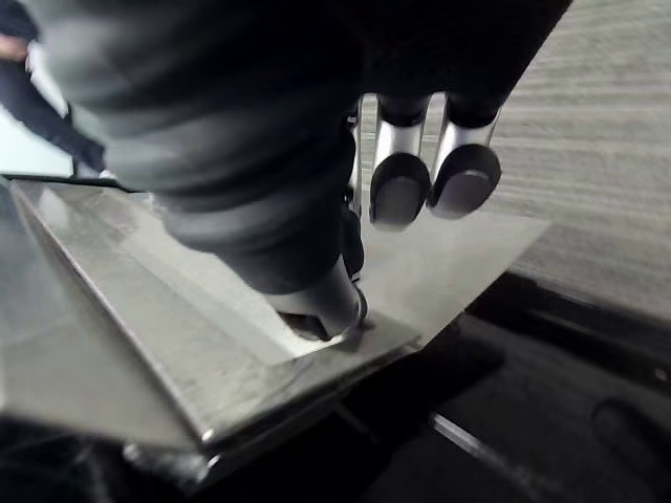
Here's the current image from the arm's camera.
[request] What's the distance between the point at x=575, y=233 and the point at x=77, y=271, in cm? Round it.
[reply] 57
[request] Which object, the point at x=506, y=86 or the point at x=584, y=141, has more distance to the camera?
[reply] point at x=584, y=141
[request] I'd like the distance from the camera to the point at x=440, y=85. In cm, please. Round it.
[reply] 7
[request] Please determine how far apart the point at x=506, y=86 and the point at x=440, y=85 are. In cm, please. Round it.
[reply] 2
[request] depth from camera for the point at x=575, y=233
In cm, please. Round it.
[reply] 46
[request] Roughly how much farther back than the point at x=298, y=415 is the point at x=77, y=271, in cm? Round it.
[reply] 5
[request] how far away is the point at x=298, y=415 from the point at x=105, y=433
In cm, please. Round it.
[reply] 5
